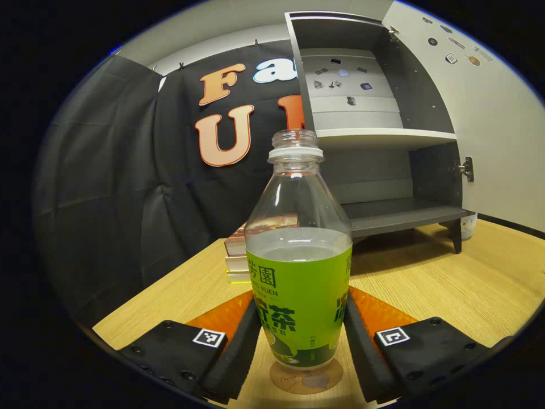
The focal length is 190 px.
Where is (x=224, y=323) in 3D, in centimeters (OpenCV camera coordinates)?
(-3.3, 8.1, 8.5)

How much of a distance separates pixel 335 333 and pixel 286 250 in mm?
83

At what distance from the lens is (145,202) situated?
2.436ft

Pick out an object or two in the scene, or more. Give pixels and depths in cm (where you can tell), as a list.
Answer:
- metal hinge (466, 169)
- bottle (298, 250): 8.3 cm
- cabinet (393, 142)
- desk (438, 283): 20.3 cm

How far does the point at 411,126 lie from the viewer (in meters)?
0.425

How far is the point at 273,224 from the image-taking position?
9.2cm

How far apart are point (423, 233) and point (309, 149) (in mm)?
588

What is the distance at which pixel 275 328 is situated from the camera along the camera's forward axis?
8.8 centimetres

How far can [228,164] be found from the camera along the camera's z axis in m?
0.806

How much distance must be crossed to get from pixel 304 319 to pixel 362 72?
869mm

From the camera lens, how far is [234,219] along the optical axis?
85.1 cm

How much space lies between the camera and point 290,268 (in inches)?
3.18

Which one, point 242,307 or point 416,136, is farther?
point 416,136

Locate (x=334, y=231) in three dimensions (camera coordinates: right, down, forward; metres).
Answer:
(0.032, 0.016, 0.089)

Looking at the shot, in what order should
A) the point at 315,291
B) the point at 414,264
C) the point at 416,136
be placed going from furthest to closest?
1. the point at 414,264
2. the point at 416,136
3. the point at 315,291

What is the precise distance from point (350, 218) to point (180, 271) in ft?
1.669

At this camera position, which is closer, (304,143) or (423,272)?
(304,143)

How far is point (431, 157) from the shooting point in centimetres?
34.6
